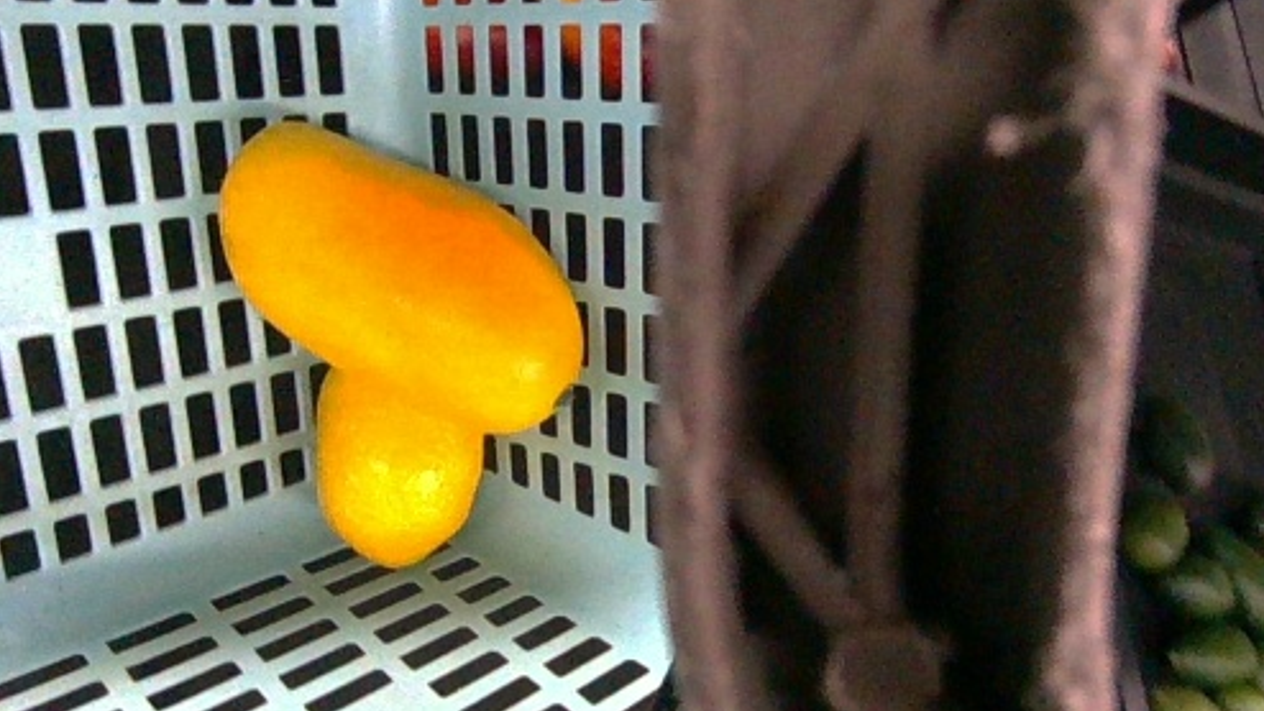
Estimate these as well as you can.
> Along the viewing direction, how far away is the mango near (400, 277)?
Approximately 0.28 m.
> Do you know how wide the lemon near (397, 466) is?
Something like 0.05 m.
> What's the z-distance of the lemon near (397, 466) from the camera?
I'd estimate 0.31 m.
